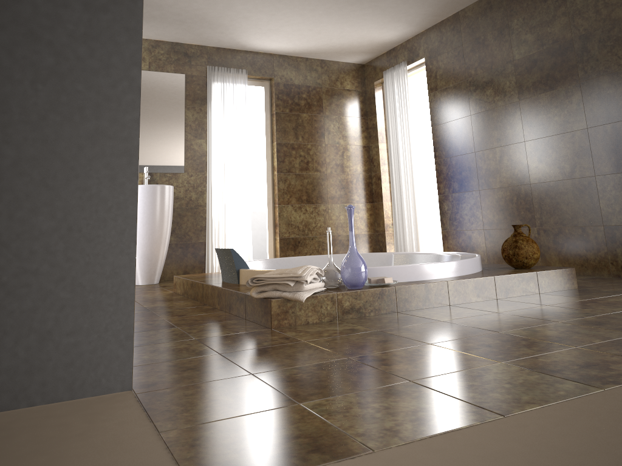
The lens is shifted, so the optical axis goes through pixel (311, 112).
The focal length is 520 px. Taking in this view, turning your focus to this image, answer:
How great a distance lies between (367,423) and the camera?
3.70 ft

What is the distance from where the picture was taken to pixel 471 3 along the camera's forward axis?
16.8ft

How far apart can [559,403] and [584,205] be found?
307cm

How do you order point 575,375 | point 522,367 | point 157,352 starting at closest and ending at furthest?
1. point 575,375
2. point 522,367
3. point 157,352

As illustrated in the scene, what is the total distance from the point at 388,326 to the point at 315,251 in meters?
3.78

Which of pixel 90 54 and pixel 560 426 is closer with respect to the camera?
pixel 560 426

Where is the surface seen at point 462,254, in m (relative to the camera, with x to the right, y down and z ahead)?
(1.05, 0.99, 3.65)

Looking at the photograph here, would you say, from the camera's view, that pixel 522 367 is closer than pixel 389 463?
No

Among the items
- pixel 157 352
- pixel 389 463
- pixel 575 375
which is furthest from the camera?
pixel 157 352

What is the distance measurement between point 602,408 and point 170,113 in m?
4.91

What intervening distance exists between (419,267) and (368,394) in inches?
63.2

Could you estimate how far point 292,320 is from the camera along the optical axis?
92.5 inches

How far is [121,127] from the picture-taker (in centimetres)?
161

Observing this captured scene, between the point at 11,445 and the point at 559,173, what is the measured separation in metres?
3.97

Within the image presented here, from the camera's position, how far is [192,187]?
5484mm

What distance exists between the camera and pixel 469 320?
2297 mm

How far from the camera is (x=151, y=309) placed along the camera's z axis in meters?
3.10

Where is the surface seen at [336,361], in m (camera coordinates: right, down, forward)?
(0.08, 0.80, 1.67)

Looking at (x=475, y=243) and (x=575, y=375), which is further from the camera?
(x=475, y=243)

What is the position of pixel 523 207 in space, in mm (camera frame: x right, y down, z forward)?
(1782, 802, 4406)

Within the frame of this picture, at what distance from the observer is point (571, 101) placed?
405cm

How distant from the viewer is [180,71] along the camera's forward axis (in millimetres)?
5702

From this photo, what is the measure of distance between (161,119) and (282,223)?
174cm
